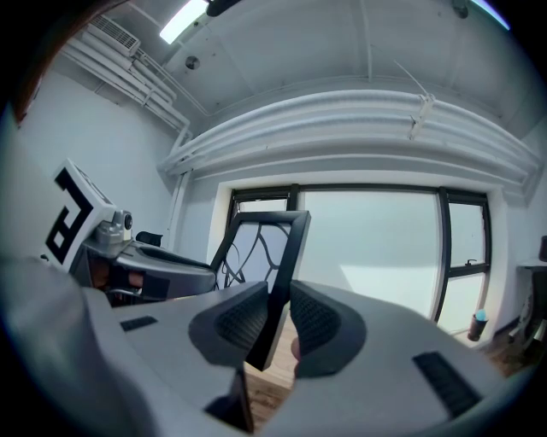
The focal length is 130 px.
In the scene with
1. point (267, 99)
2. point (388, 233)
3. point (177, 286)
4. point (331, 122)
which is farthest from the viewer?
point (267, 99)

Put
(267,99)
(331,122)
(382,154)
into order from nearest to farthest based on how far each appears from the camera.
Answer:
(331,122)
(382,154)
(267,99)

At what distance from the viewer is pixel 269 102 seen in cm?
139.3

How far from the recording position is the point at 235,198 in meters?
1.747

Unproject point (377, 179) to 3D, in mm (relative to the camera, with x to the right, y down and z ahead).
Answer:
(949, -357, 1025)

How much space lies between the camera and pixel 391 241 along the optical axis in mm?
1004

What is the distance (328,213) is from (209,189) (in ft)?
5.080

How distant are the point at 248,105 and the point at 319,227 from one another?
199.2cm

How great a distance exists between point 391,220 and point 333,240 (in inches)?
24.66

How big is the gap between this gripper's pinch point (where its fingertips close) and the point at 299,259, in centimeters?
3.3

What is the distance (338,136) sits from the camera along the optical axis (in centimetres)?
87.2

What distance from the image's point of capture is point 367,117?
2.123ft

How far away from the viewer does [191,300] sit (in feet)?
0.199

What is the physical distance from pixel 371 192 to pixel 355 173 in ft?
1.175

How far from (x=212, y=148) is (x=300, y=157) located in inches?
36.99

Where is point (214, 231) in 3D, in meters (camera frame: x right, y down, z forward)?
(-0.791, 0.187, 1.519)

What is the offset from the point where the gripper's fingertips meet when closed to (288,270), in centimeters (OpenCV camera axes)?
(1.7, -0.3, 0.8)

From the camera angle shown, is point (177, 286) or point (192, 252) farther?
point (192, 252)

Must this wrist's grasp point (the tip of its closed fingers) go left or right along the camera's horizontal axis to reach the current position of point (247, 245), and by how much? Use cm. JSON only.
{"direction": "left", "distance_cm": 2.7}

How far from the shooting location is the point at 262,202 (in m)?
1.650

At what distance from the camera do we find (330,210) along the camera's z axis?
4.289ft

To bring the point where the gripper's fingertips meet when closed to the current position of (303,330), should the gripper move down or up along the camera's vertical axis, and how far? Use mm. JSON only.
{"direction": "down", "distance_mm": 40}

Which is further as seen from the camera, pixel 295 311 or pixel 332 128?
pixel 332 128

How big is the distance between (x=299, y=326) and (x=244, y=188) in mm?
1745

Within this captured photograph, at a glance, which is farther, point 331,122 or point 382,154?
point 382,154

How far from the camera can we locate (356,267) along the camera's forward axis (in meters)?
1.098

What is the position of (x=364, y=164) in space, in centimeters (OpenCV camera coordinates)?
(73.0, -44.5, 92.2)
